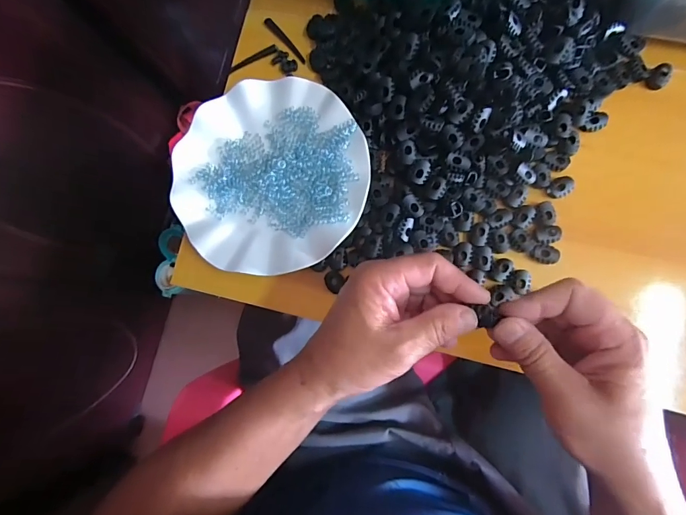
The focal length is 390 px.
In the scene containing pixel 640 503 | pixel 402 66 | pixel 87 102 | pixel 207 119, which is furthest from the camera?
pixel 87 102

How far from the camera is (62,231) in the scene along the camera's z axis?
0.605 m

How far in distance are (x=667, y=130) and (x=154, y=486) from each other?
528mm

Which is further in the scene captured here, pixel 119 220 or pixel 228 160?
pixel 119 220

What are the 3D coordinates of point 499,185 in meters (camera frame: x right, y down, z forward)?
(0.141, -0.065, 0.356)

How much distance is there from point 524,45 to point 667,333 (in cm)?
29.7

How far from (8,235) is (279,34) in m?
0.452

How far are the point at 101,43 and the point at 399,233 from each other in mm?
484

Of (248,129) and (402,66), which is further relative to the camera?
(248,129)

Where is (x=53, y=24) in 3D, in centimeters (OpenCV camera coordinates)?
(-34.8, -28.1, 45.8)

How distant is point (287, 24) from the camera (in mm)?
396

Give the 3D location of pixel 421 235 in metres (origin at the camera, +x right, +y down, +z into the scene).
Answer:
(0.070, -0.020, 0.350)

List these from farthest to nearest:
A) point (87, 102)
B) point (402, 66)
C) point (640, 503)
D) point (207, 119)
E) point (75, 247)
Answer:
point (75, 247) → point (87, 102) → point (207, 119) → point (402, 66) → point (640, 503)

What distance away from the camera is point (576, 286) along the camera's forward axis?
24.4cm

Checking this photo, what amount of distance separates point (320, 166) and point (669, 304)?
351 mm

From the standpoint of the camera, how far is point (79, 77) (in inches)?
20.54

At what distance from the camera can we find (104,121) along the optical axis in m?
0.601

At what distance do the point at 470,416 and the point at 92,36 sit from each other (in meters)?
0.672

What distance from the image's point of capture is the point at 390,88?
34.4 centimetres

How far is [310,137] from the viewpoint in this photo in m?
0.371

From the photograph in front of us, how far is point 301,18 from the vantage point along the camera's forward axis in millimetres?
397

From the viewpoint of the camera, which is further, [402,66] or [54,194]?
[54,194]

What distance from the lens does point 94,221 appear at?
0.654 metres
